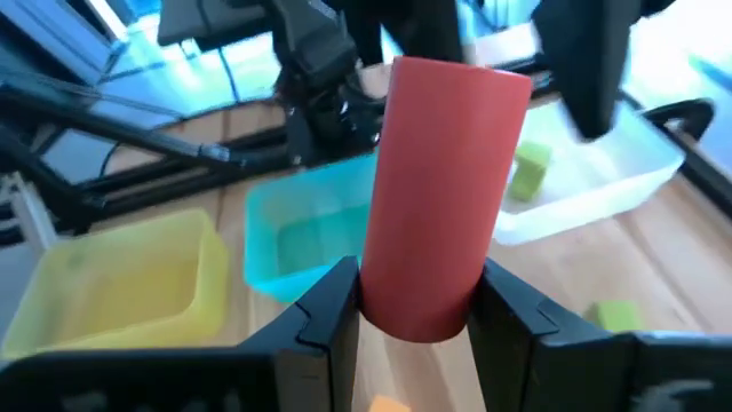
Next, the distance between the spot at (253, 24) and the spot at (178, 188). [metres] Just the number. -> 0.410
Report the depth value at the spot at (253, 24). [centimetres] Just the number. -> 74.1
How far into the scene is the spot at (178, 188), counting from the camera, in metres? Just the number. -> 0.514
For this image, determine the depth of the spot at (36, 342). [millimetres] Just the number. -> 368
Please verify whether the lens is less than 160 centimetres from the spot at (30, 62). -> No
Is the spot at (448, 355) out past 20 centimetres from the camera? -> Yes
